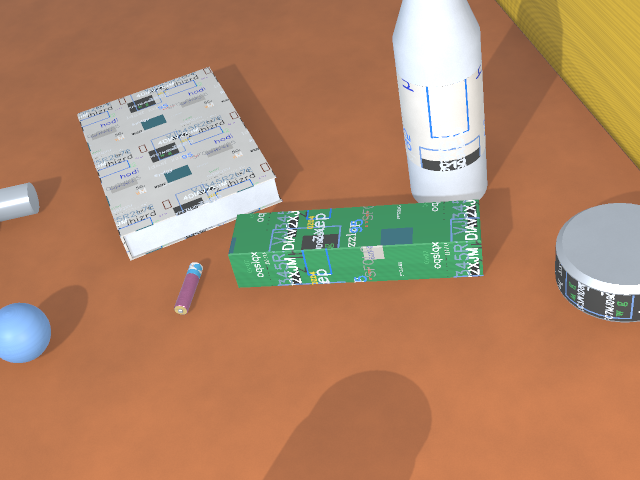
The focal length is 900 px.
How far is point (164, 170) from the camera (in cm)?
74.4
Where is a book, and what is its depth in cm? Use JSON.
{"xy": [176, 162], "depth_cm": 75.0}
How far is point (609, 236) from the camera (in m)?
0.598
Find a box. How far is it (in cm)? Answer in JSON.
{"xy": [358, 244], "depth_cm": 63.0}
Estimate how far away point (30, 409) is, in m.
0.618
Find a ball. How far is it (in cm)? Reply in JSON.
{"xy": [23, 332], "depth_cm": 62.3}
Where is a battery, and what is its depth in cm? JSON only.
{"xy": [188, 288], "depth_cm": 66.4}
